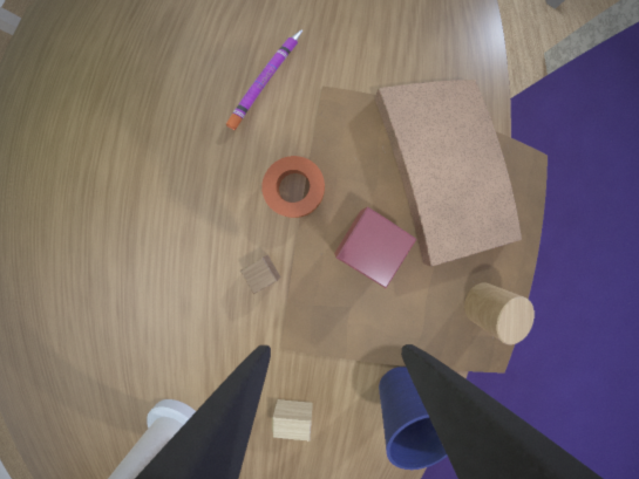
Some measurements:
Query: How far must the end effector travel sideways and vertically to aim directly at the block near (292,419)? Tell me briefly.
Result: I'd say 3.6 cm to the left and 13.8 cm down.
Query: What's the along-axis gap between the gripper tips and the box near (449,168)? Tell me briefly.
Result: About 12.9 cm along the axis.
Query: What's the approach distance from the fingertips to the block near (292,419)? Tell me briefly.
Result: Looks like 12.8 cm.
Query: Would the roll of tape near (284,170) remain out ahead of the end effector after it moves 7.8 cm forward? Answer yes or no.
Result: yes
Query: Along the gripper's axis, how far is the cup ahead of the jaws? Tell me briefly.
Result: About 7.1 cm.
